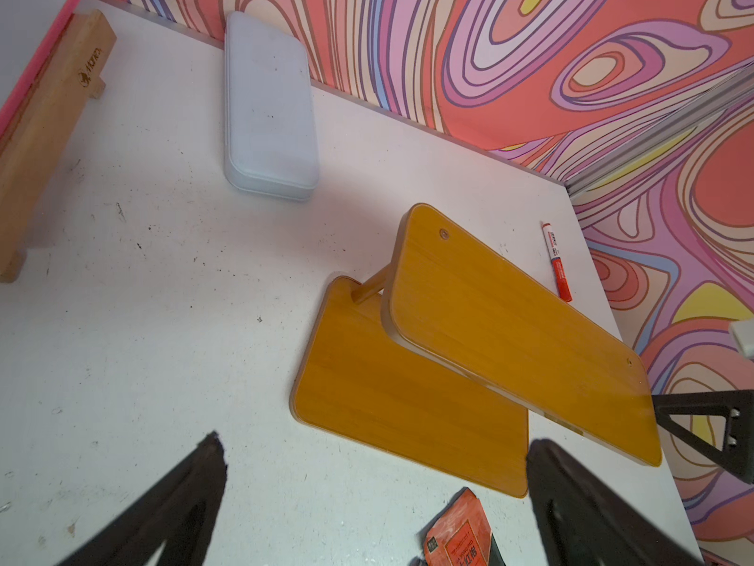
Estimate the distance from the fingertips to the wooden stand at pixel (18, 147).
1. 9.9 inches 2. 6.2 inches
1
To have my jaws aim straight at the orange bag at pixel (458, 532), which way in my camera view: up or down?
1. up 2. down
2
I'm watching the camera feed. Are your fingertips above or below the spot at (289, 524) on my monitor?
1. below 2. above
2
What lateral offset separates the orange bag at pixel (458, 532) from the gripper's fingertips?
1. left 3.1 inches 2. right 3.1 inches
2
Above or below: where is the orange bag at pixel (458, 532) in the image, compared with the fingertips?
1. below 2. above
1
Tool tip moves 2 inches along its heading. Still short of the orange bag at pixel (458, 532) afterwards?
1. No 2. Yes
2
